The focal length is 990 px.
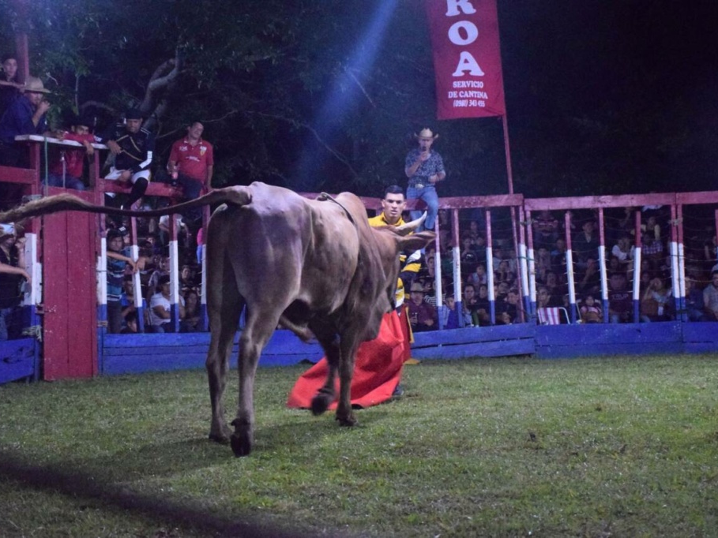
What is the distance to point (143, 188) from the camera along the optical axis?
35.7ft

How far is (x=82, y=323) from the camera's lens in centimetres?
1026

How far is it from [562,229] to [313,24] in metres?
5.24

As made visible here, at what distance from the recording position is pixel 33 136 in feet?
32.6

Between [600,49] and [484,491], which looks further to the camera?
[600,49]

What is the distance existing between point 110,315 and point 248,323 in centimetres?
534

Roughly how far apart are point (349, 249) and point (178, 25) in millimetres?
9342

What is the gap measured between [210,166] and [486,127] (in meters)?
7.21

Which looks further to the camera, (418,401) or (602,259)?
(602,259)

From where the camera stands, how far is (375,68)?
17865mm

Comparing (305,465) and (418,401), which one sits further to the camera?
(418,401)

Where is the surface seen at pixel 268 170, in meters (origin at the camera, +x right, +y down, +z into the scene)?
(-1.64, -1.77, 17.82)

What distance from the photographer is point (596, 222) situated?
1540 cm

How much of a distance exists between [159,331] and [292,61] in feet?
23.9

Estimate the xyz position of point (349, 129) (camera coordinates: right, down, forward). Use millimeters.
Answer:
(-170, -2493, 17718)

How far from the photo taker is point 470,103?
14.4 metres

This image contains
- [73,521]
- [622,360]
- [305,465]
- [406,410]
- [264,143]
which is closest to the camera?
[73,521]

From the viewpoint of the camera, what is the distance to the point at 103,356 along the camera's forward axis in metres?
10.5

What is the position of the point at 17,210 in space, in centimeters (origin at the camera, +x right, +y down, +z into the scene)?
(-184, -32, 531)

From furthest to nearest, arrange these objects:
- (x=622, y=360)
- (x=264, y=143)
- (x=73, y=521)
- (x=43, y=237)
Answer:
(x=264, y=143), (x=622, y=360), (x=43, y=237), (x=73, y=521)

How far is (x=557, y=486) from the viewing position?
495 centimetres

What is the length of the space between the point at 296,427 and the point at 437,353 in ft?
20.7

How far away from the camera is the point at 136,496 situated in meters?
4.68
